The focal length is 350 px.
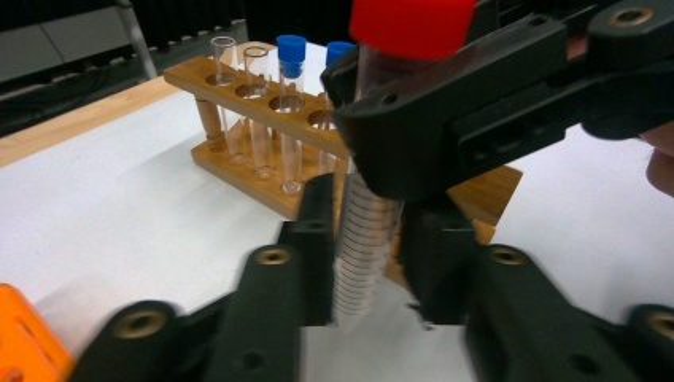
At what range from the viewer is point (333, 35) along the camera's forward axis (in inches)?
46.17

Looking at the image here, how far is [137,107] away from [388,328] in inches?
15.44

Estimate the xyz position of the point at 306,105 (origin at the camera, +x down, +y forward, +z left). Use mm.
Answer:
(-51, 207, 19)

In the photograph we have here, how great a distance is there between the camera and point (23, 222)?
25.4cm

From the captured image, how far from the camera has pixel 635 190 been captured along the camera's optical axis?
281 millimetres

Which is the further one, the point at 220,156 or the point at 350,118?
the point at 220,156

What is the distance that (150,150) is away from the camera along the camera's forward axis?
1.046 ft

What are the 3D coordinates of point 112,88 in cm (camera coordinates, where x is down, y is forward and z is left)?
(-51.6, 171.2, 112.4)

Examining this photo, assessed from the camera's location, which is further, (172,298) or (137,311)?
(172,298)

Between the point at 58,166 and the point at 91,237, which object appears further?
the point at 58,166

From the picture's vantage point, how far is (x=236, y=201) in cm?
27.1

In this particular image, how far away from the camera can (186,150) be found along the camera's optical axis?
1.046 ft

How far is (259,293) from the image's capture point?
0.061 meters

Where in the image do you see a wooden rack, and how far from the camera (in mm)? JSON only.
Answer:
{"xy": [239, 163], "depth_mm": 279}

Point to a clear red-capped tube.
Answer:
(366, 231)

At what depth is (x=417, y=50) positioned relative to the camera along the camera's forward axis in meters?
0.065

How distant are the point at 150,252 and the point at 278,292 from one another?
0.210 meters

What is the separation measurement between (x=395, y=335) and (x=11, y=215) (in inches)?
11.52

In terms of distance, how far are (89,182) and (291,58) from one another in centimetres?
21.5
